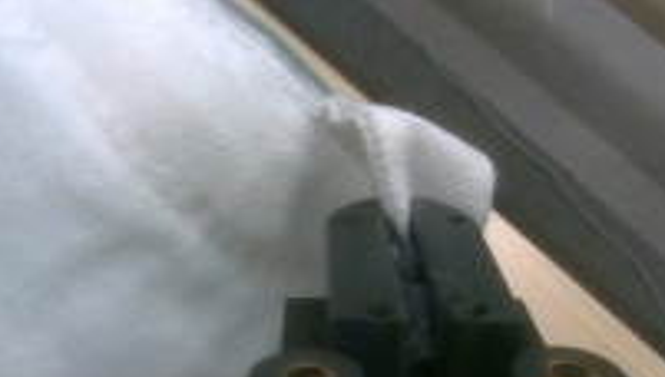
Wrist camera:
sensor-to-point at [332, 31] distance	4.6ft.
the point at [418, 24] camera range	5.0ft.
estimated depth of the point at [345, 57]	4.5ft.
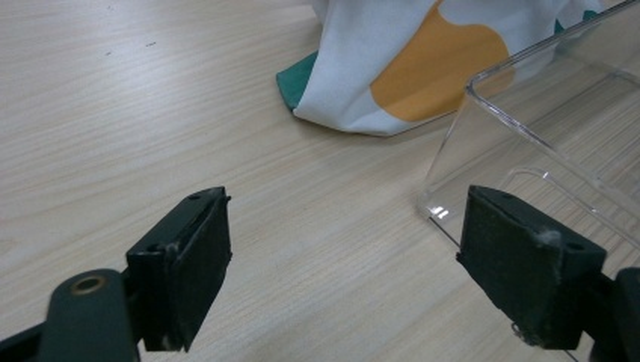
sensor-to-point at [255, 27] distance	1.0ft.
the point at [544, 273] camera range	0.2ft.
estimated depth of the point at [162, 260]	0.2ft.
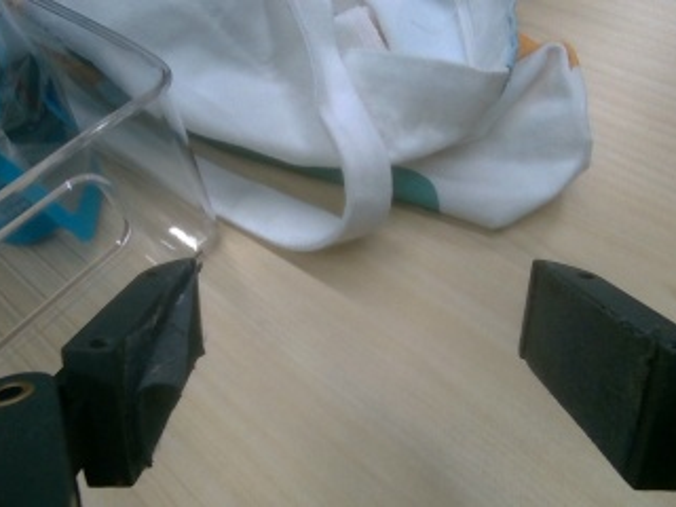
sensor-to-point at [524, 142] distance	0.6ft.
the point at [362, 100] camera range	0.6ft.
estimated depth of the point at [508, 231]	0.6ft.
